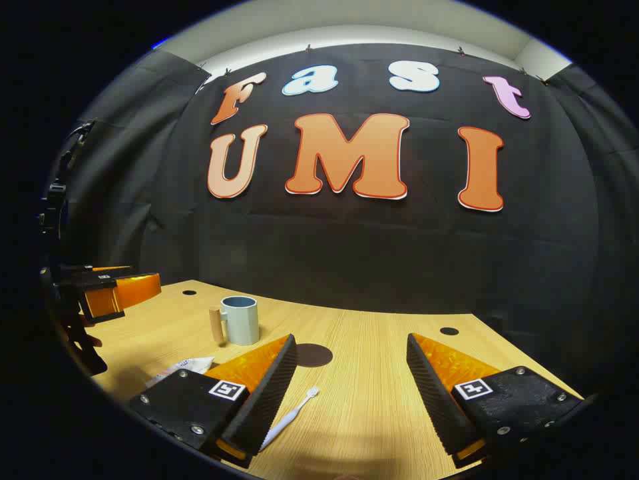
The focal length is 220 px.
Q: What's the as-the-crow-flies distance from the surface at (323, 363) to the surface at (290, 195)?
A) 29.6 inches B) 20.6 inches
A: B) 20.6 inches
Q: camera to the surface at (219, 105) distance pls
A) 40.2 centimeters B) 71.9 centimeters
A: B) 71.9 centimeters
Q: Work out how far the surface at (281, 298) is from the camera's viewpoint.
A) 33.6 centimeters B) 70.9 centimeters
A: B) 70.9 centimeters
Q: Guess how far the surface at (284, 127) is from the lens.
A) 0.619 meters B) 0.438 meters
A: A) 0.619 meters
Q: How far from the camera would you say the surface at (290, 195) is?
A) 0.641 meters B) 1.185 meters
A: A) 0.641 meters
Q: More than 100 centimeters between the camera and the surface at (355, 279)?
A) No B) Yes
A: A) No
